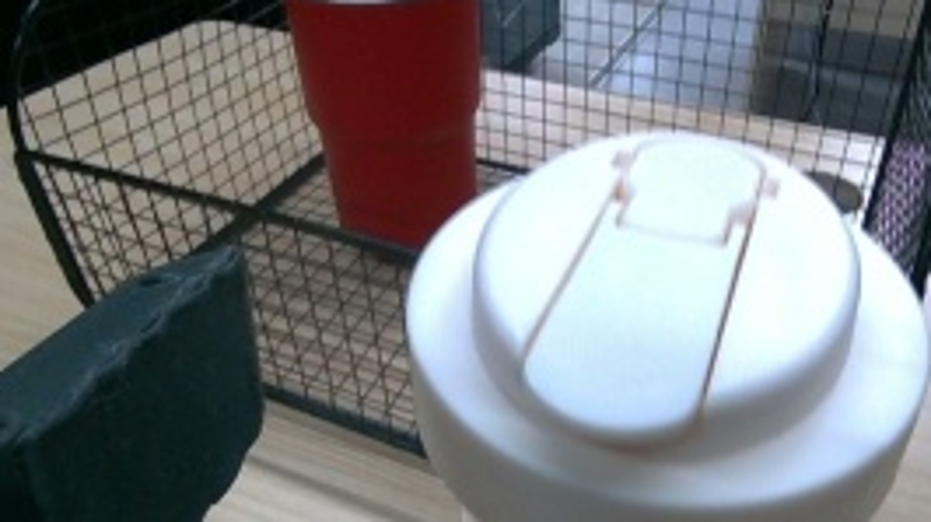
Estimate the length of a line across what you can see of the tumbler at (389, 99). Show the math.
True span ≈ 7.4 cm
Edge pixels: (309, 108), (476, 91)
Span in the image = √((476 - 309)² + (108 - 91)²) = 168 px
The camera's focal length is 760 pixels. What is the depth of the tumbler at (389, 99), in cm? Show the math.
Depth = focal length · true span / span in the image = 760 · 7.4 / 168 = 33.5 cm
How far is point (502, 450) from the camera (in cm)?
10.4
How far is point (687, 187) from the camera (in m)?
0.13
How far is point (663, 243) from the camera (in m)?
0.12
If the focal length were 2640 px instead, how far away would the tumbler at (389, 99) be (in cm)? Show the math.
Depth = focal length · true span / span in the image = 2640 · 7.4 / 168 = 116.3 cm
